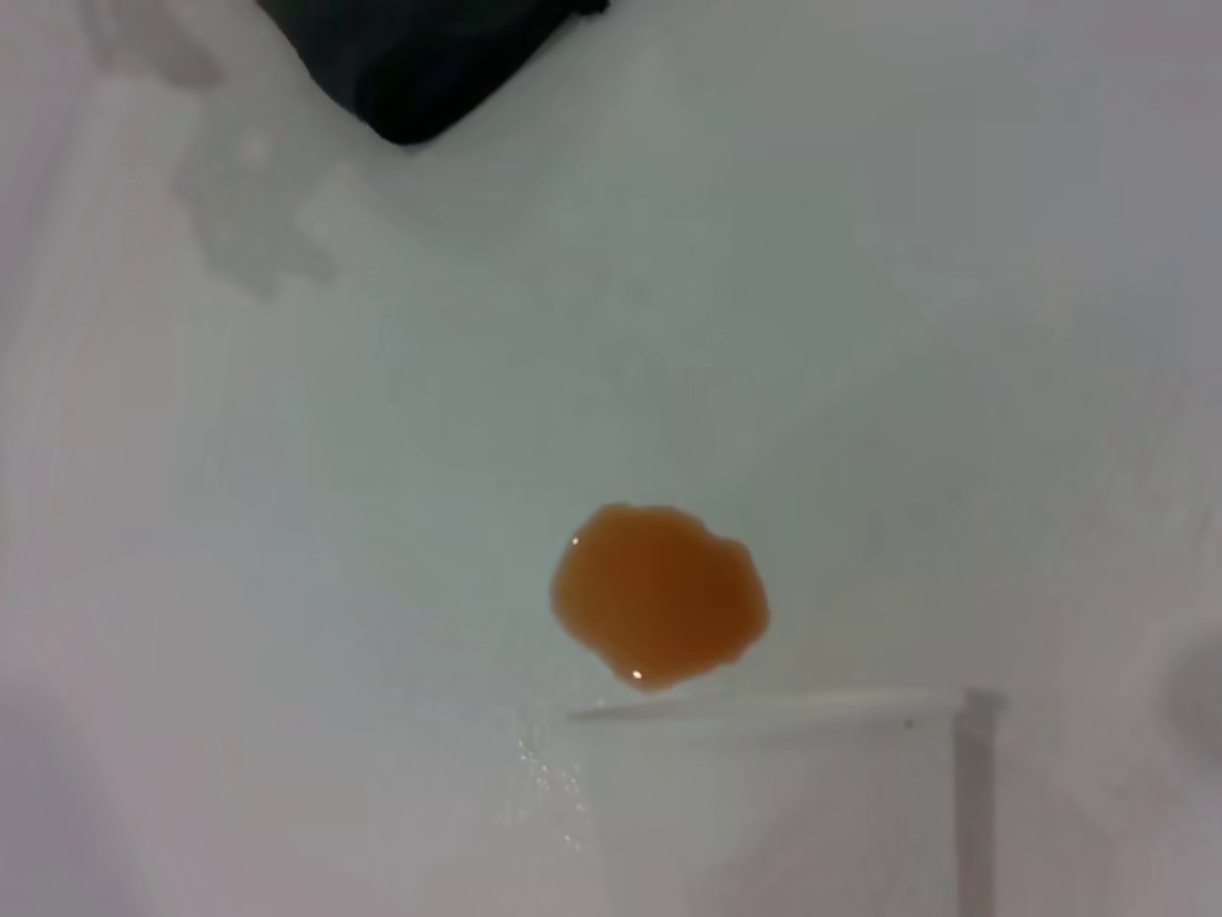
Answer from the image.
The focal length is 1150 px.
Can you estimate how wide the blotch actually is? 4.7 cm
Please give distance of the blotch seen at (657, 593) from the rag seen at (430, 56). 14.3 cm
